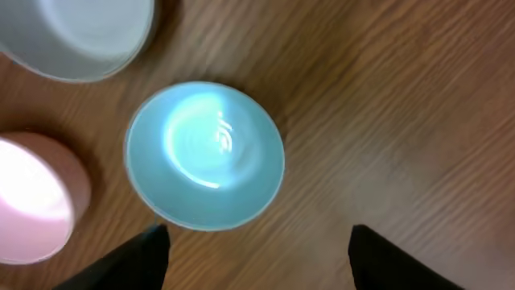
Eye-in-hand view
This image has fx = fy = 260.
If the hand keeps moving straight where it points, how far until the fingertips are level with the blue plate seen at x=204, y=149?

15.1 centimeters

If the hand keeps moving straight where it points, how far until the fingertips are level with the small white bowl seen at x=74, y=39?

16.5 centimeters

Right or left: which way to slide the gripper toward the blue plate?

Left

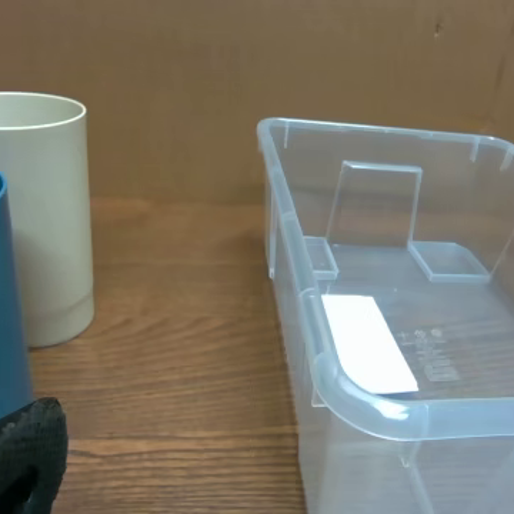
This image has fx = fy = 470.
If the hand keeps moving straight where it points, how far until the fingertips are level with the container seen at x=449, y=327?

27.0 centimeters

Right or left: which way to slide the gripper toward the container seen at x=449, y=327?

Right

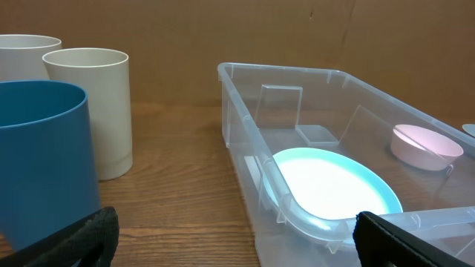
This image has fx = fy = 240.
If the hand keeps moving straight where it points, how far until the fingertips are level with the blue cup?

8.2 centimeters

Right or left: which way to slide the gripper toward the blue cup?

Left

